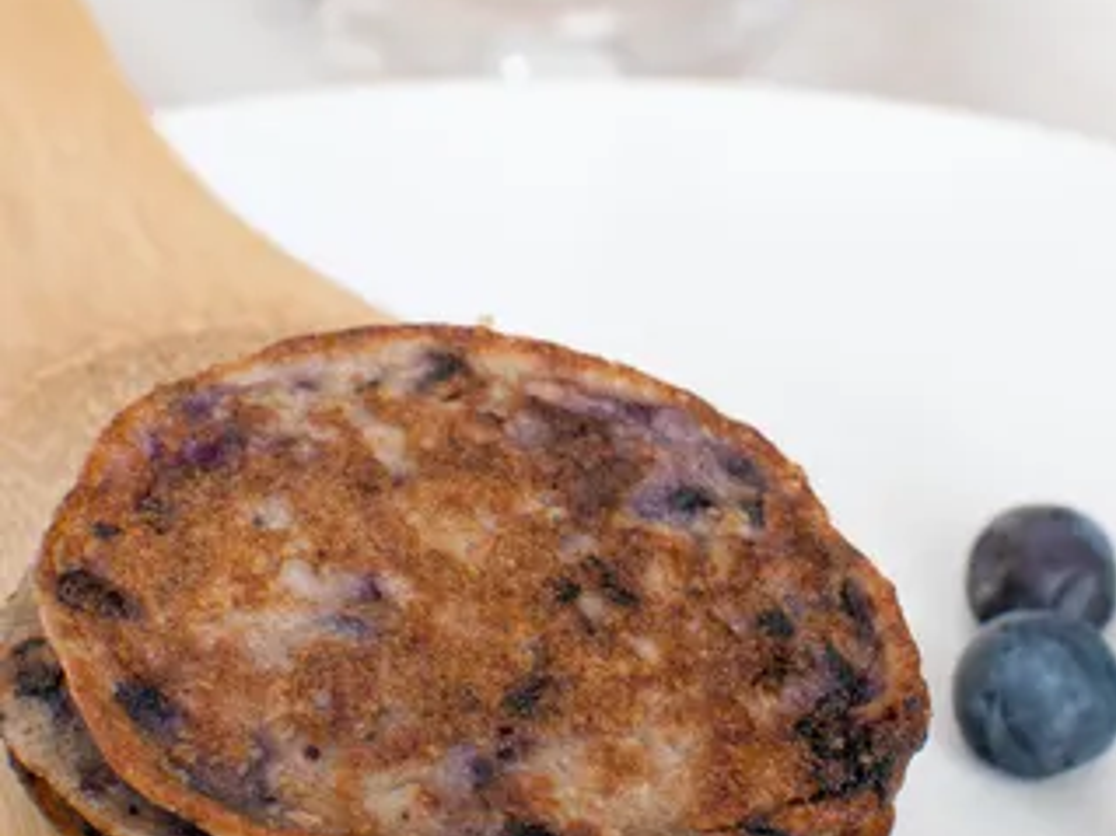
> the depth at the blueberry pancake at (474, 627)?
32.9 centimeters
